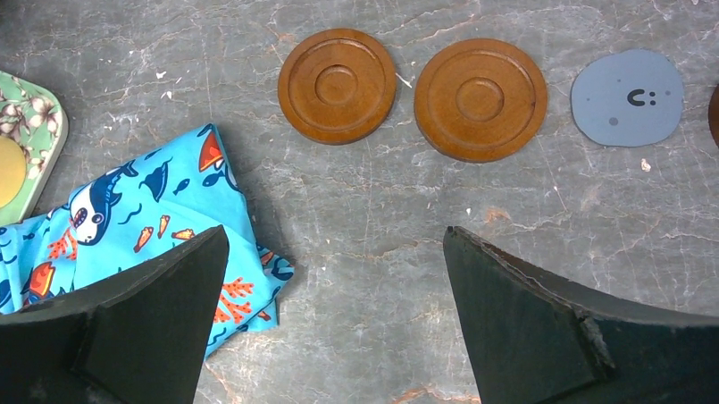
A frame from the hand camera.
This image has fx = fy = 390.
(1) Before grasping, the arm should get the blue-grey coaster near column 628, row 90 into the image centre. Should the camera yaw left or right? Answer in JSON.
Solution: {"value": "right"}
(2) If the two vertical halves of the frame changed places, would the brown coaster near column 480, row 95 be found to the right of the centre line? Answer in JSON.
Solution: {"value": "no"}
